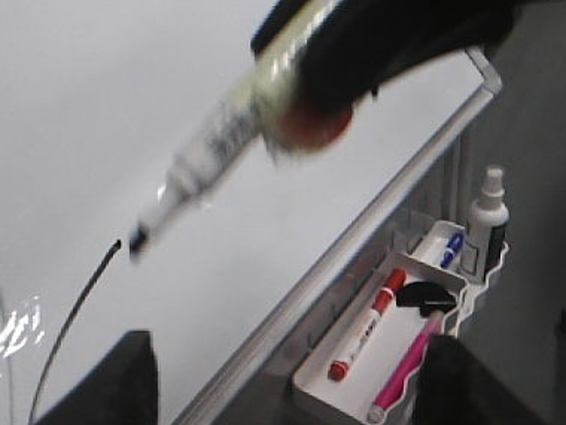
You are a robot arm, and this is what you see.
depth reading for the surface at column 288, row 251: 51cm
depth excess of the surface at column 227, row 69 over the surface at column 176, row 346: 9cm
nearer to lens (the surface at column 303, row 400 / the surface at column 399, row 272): the surface at column 303, row 400
